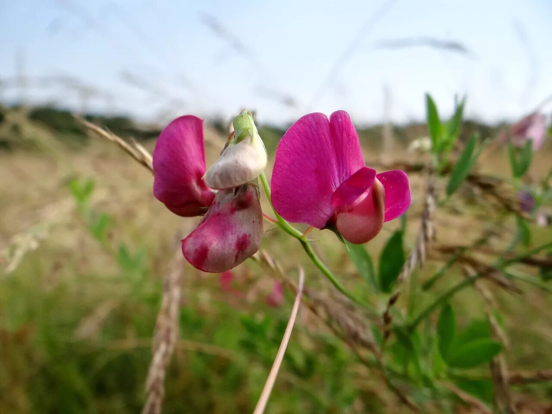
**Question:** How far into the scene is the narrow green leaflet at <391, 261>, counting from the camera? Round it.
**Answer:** 10 cm

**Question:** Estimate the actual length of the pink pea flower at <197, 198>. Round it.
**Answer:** 2 cm

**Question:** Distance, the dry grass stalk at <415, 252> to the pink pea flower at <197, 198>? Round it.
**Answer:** 3 cm

